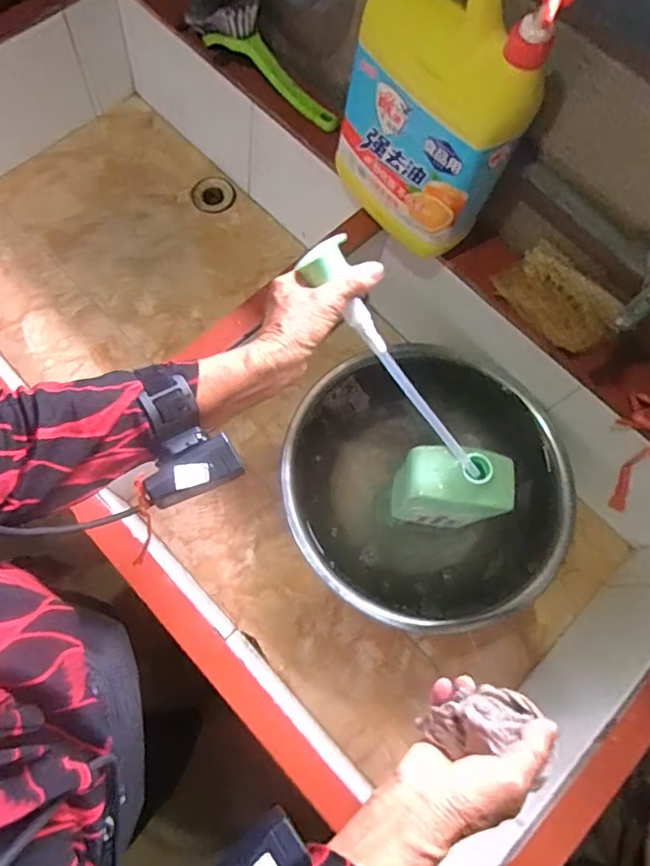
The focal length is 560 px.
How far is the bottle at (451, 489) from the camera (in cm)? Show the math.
Endpoints: (392, 483), (515, 494)
True span ≈ 12.8 cm
Span in pixels = √((515 − 392)² + (494 − 483)²) = 123 px
Depth = focal length × true span / span in pixels = 560 × 12.8 / 123 = 58.3 cm
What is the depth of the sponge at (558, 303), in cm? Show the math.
Endpoints: (515, 263), (607, 340)
True span ≈ 12.9 cm
Span in pixels = √((607 − 515)² + (340 − 263)²) = 120 px
Depth = focal length × true span / span in pixels = 560 × 12.9 / 120 = 60.2 cm
